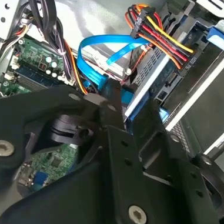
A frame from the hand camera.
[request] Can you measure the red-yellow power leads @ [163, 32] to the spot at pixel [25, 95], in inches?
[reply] Close to 4.7 in.
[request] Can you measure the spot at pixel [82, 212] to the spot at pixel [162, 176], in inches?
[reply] Close to 1.8 in.
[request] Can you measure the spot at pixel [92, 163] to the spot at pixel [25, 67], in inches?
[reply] Close to 11.0 in.
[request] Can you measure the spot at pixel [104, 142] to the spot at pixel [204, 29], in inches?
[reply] Close to 5.3 in.
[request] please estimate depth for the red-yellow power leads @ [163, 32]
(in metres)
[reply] Estimated at 0.174 m.
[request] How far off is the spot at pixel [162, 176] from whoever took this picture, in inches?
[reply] 3.9 in, roughly.
